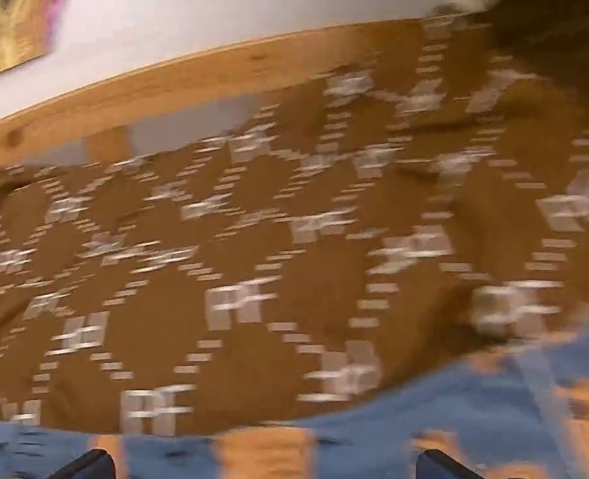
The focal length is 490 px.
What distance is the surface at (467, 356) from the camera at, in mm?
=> roughly 193 mm
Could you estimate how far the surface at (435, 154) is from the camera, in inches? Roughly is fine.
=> roughly 11 in
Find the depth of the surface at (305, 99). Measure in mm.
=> roughly 407 mm
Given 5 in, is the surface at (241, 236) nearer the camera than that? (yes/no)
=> no
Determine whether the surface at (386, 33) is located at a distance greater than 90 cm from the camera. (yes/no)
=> no
